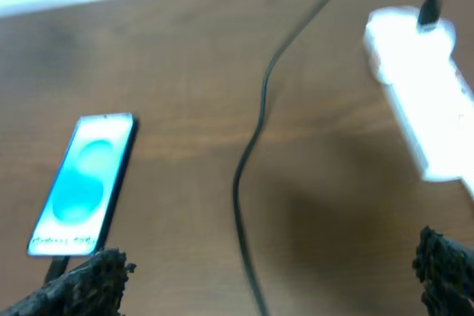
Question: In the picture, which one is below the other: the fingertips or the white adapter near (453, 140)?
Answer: In the picture, the fingertips are below the white adapter near (453, 140).

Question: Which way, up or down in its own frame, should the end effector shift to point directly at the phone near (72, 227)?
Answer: Shift down.

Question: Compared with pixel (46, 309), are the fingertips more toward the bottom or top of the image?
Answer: The fingertips are nearer the top of the image than pixel (46, 309).

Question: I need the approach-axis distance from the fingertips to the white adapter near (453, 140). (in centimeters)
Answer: It's 17.1cm.

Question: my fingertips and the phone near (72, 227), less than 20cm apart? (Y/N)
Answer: N.

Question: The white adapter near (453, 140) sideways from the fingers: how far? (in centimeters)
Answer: From here, 17.1cm right.

